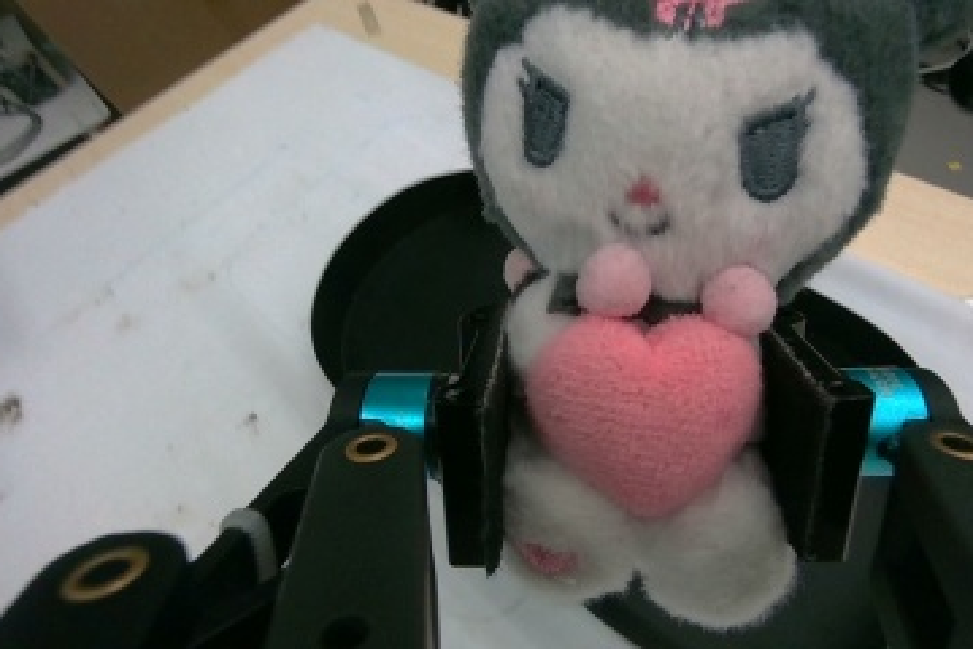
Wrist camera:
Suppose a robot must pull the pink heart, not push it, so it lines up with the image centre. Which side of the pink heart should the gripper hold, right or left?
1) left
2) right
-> 1
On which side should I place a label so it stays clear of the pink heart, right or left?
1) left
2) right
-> 1
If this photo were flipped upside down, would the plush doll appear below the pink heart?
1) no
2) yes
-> 2
